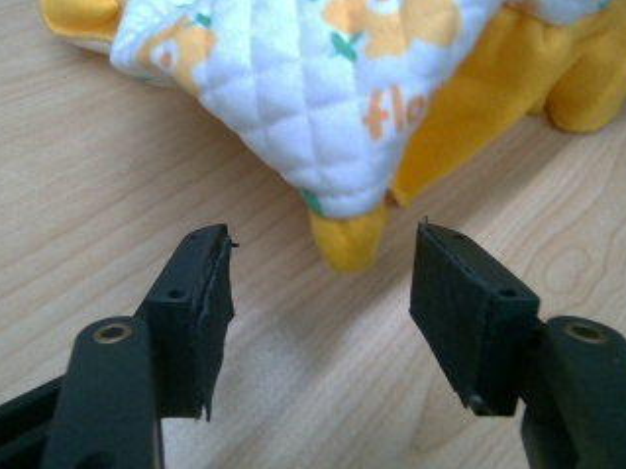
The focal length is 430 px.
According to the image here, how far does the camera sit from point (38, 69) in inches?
7.37

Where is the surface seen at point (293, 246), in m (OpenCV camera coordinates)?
(-0.008, 0.004, 0.156)

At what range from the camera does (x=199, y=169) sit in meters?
0.168

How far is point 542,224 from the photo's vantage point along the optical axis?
0.566ft

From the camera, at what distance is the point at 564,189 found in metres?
0.183

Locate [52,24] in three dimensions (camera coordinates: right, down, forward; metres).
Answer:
(-0.112, -0.090, 0.172)

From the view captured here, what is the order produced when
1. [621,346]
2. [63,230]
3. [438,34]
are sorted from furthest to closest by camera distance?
[63,230] → [438,34] → [621,346]

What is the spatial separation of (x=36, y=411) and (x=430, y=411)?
10.9cm

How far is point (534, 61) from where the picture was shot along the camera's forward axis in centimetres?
14.3

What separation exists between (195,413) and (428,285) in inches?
2.17

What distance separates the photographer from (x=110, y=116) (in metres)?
0.178

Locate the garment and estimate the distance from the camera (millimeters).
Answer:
[334,87], 100 millimeters

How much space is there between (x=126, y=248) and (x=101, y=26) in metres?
0.098

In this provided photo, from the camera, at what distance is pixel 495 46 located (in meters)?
0.143

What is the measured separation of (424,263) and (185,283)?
0.053 meters

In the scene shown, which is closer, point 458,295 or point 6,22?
point 458,295

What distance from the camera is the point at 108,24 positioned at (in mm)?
171

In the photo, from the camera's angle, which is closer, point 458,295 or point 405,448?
point 458,295
